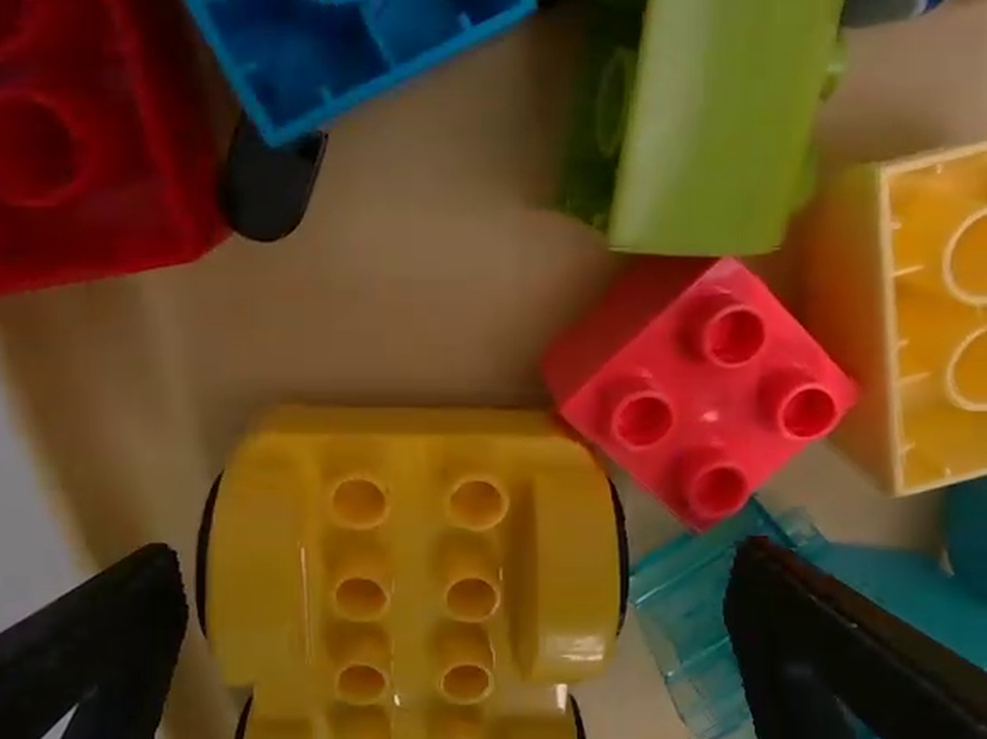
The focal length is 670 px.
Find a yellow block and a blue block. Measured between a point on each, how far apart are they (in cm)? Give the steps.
Yellow block: at (931, 331), depth ≈ 9.5 cm
Blue block: at (357, 23), depth ≈ 7.3 cm
Offset in the image plane ≈ 8.6 cm
Depth offset = 9.5 − 7.3 = 2.2 cm
Total distance = √(offset in the image plane² + depth offset²) = √(8.6² + 2.2²) = 8.9 cm
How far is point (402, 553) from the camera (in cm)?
9.3
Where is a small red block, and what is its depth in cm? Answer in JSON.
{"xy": [697, 389], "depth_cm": 9.4}
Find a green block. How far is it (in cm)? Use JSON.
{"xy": [723, 110], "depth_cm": 7.7}
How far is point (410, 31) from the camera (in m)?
0.074
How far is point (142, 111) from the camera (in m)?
0.077
